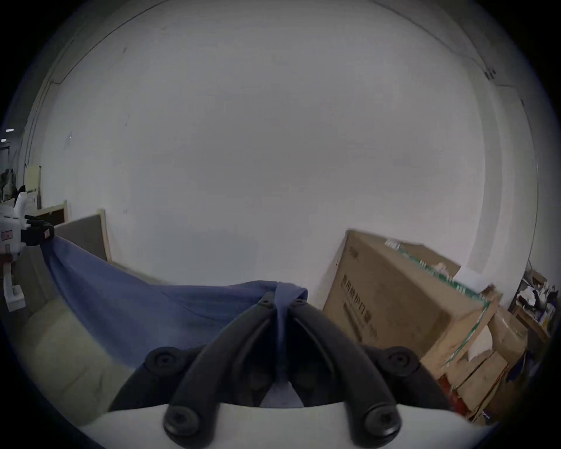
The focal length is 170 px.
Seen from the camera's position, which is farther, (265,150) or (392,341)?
(265,150)

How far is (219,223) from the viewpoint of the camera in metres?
0.737

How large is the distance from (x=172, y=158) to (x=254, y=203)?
1.574 feet

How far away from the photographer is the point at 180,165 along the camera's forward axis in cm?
67.2

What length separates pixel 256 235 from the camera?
752 millimetres

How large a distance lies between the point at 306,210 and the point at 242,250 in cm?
35.0

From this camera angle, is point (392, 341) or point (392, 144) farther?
point (392, 144)

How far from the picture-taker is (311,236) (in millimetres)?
754

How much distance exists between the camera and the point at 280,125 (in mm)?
638

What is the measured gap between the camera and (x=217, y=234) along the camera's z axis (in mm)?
750

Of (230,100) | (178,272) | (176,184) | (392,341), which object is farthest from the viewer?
(178,272)

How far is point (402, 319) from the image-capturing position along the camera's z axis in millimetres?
288

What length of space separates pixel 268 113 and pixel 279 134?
0.116 metres

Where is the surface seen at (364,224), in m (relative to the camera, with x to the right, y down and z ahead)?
(0.405, 0.001, 0.737)

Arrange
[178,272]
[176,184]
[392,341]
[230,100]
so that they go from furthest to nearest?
1. [178,272]
2. [176,184]
3. [230,100]
4. [392,341]

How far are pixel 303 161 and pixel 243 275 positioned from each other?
2.001ft

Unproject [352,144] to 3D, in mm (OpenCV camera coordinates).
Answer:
(325, -363, 651)

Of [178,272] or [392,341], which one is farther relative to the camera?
[178,272]

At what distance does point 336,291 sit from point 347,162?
60.8cm

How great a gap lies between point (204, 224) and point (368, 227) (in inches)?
31.00

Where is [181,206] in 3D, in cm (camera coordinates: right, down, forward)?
(-48.6, -9.0, 71.7)

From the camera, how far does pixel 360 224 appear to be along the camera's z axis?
2.417 ft

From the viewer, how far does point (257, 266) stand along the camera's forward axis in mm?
788
